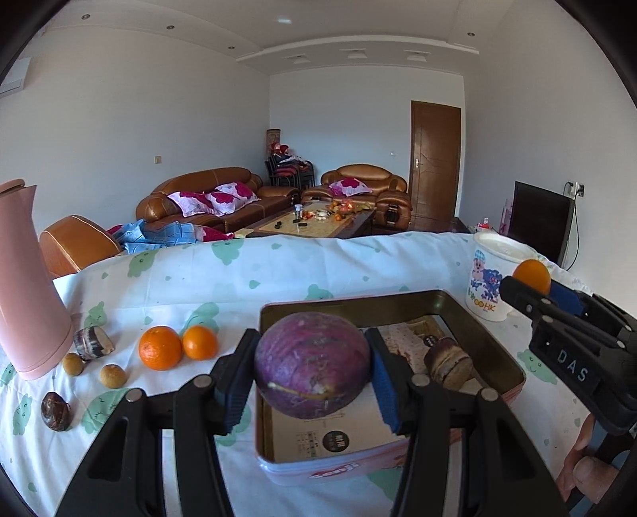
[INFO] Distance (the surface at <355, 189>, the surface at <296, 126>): 6.3 feet
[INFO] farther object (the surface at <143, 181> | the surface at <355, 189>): the surface at <355, 189>
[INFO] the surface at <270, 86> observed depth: 12.2 feet
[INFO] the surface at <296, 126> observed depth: 13.0 feet
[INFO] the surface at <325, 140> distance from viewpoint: 12.9 feet
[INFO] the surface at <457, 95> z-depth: 9.2 feet
